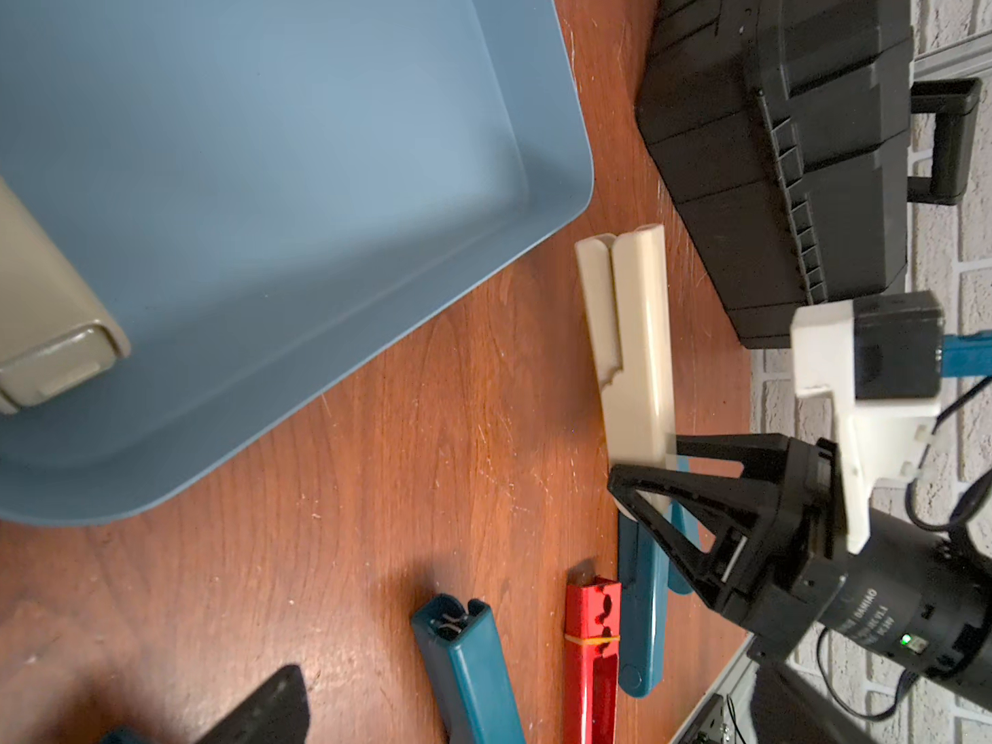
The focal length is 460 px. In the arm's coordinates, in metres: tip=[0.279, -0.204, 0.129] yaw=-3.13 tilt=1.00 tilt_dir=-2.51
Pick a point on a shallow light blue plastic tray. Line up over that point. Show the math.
Shallow light blue plastic tray: at (280, 168)
Going straight down, the gripper lands at: (282, 571)
Error right in the image ≈ -0.006 m
Error up in the image ≈ 0.139 m
Image right, in the arm's axes = (cos(yaw), sin(yaw)) = (cos(-3.13), sin(-3.13)) = (-1.000, -0.012)
Image up, in the arm's axes = (-sin(yaw), cos(yaw)) = (0.012, -1.000)
Move = error right × image right + error up × image up = -0.006 × (-1.000, -0.012) + 0.139 × (0.012, -1.000) = (0.008, -0.139) m
New position = tip + move = (0.279, -0.204) + (0.008, -0.139) = (0.287, -0.343) m
Distance to move = √(0.008² + (-0.139)²) = 0.139 m
Lined up to begin with (within 0.02 m)? 0.139 ≥ 0.02, so no
